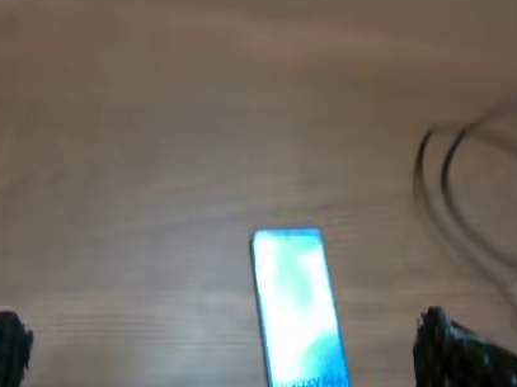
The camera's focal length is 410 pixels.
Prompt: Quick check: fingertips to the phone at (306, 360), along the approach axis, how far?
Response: About 196 mm along the axis.

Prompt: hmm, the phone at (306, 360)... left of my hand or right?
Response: I'm going with right.

